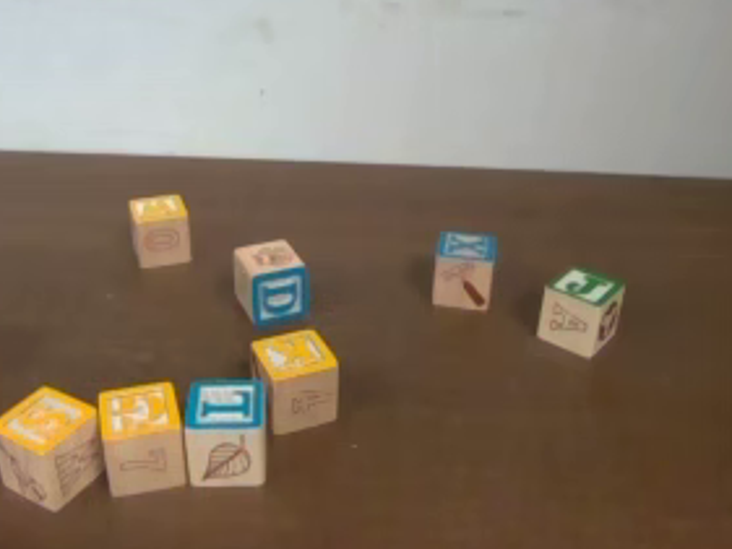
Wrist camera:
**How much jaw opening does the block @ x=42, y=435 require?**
About 1.9 inches.

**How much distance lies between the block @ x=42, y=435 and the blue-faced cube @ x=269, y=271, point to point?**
About 5.9 inches.

